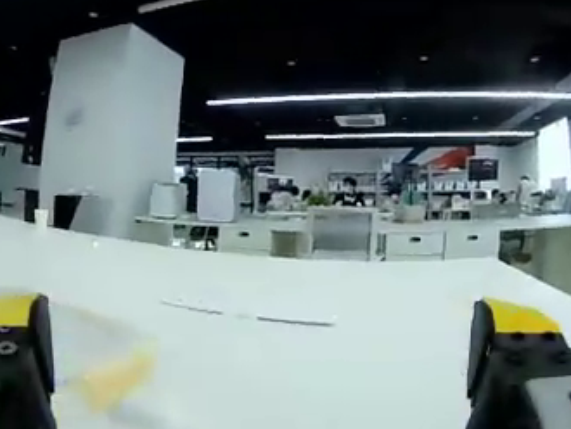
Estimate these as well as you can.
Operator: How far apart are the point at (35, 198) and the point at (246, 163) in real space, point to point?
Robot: Close to 3.14 metres.
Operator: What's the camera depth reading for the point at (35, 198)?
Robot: 3.45 metres or so.
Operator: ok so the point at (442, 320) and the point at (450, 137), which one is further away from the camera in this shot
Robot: The more distant is the point at (450, 137).
